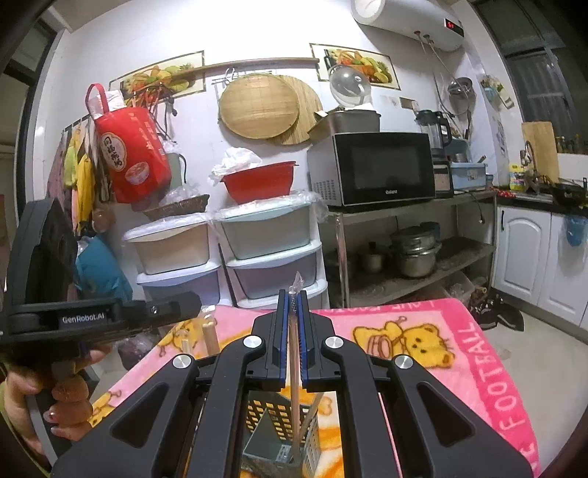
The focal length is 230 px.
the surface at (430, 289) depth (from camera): 40.0 in
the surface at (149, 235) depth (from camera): 25.3 in
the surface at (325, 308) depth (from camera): 33.8 in
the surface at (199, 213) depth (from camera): 27.6 in
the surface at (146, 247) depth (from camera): 26.6 in
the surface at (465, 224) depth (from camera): 49.9 in
